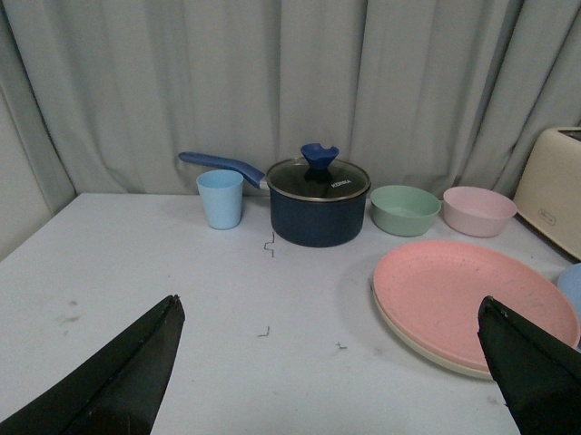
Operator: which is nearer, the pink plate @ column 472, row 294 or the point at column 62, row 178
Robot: Looks like the pink plate @ column 472, row 294.
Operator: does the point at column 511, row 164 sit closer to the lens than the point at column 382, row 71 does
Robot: no
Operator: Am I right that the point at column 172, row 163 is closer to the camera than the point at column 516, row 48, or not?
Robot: no
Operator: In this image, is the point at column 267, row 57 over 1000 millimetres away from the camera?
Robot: no
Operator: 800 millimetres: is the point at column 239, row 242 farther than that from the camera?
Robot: no
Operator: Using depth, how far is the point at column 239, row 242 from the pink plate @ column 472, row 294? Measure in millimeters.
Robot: Roughly 347 millimetres.
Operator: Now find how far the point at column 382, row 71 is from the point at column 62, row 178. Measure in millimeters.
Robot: Roughly 603 millimetres in a straight line.
